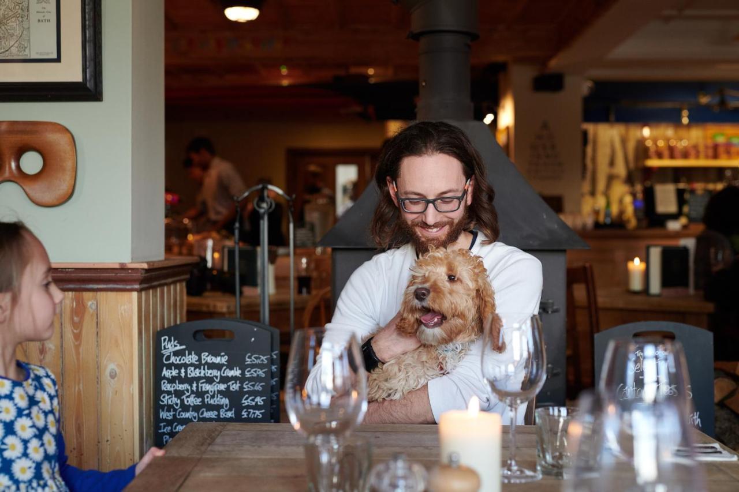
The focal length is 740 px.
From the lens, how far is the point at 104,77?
7.77ft

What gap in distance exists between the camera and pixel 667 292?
4.16m

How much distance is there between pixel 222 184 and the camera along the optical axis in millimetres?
7297

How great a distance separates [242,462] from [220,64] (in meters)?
6.90

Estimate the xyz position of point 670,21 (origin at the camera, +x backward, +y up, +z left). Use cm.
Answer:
(-721, 219, -293)

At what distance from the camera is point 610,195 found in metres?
9.02

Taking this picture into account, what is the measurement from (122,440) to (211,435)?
3.61 feet

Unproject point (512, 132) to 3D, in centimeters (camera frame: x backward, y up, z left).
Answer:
(-776, 119, -150)

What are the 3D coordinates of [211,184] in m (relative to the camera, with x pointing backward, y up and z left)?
(-7.29, 0.60, 1.56)

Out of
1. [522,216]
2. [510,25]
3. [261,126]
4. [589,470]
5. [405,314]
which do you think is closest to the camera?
[589,470]

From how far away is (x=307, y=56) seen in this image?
291 inches

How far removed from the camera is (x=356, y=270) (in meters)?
2.08

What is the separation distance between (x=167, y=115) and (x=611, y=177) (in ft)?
23.1

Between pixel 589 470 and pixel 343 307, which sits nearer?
pixel 589 470

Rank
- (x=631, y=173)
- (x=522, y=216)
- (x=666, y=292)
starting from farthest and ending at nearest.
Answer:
1. (x=631, y=173)
2. (x=666, y=292)
3. (x=522, y=216)

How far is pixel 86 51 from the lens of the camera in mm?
2314

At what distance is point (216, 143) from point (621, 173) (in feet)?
21.8

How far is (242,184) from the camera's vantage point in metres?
7.40

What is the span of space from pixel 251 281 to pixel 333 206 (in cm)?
253

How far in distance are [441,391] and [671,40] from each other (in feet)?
22.3

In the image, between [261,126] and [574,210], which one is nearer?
[574,210]

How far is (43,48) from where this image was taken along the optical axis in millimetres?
2332

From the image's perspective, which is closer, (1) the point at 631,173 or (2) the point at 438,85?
(2) the point at 438,85
